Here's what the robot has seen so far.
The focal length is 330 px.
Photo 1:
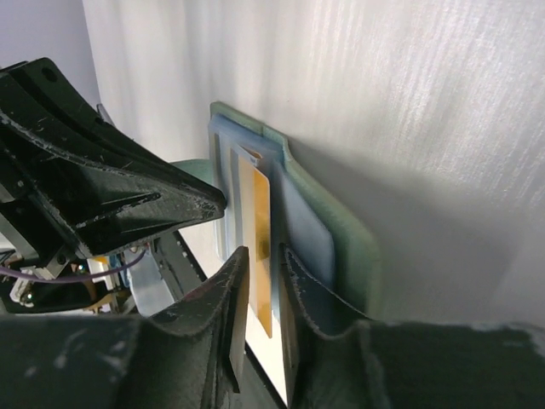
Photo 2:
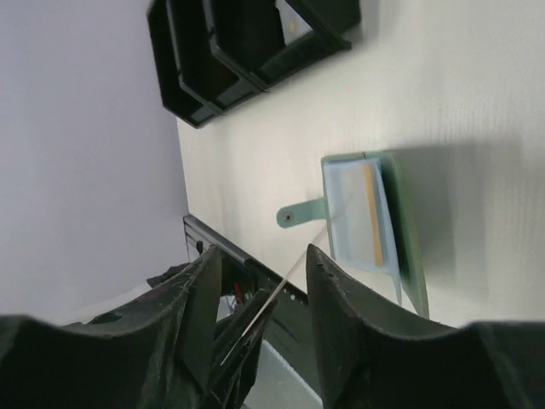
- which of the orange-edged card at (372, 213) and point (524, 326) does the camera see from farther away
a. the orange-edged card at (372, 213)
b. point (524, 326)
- a
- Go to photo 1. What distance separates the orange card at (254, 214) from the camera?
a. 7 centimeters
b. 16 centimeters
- b
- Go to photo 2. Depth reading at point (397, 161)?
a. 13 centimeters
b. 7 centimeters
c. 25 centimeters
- c
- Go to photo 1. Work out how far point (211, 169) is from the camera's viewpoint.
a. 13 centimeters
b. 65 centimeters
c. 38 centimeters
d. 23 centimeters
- d
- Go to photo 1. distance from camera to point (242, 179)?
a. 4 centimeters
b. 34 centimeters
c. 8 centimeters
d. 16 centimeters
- d
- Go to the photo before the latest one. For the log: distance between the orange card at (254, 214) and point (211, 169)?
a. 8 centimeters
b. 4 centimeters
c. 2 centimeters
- a
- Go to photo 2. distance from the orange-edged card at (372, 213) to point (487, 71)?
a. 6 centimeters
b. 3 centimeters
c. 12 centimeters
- c
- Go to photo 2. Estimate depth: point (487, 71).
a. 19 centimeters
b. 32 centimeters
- a
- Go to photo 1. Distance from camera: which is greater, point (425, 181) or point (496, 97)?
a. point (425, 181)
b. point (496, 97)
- a
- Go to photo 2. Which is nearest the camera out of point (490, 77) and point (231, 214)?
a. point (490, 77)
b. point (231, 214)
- a
